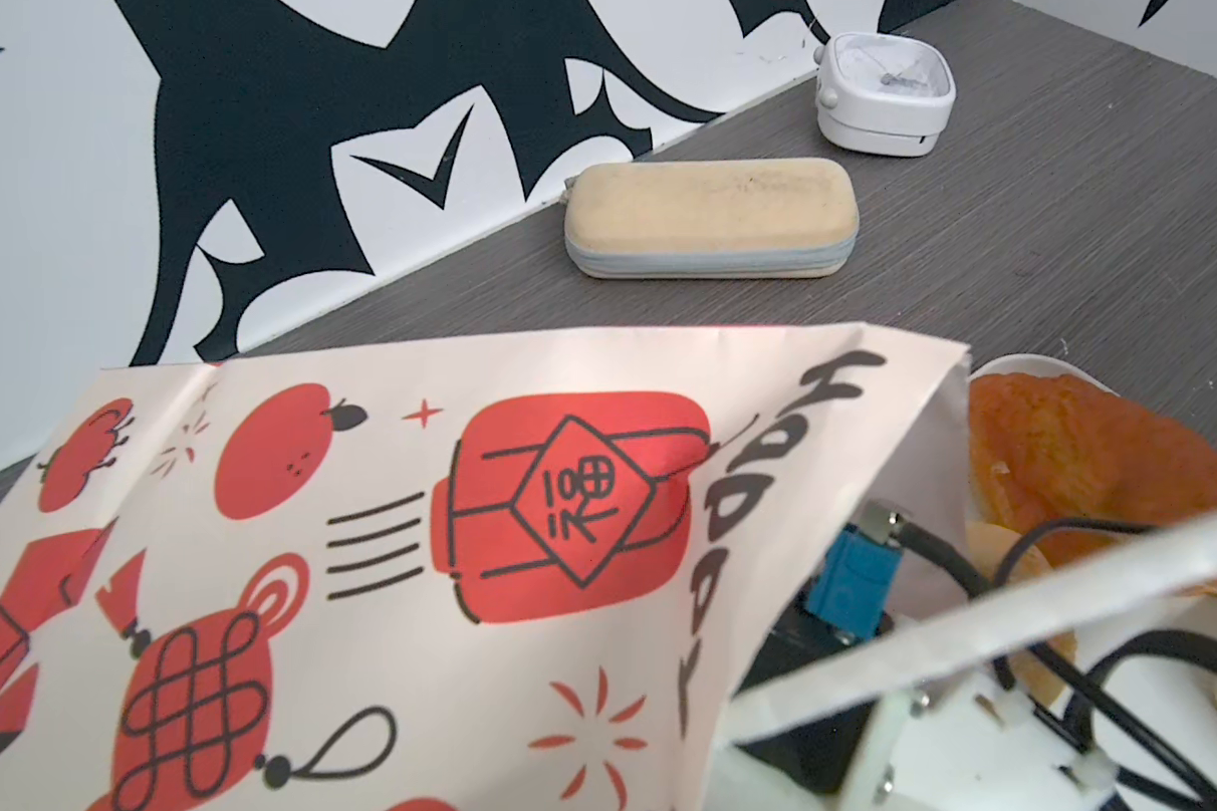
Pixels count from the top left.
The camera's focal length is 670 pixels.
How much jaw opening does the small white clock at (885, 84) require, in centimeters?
Roughly 9.2 centimeters.

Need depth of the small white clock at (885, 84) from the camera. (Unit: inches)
The depth is 18.6 inches.

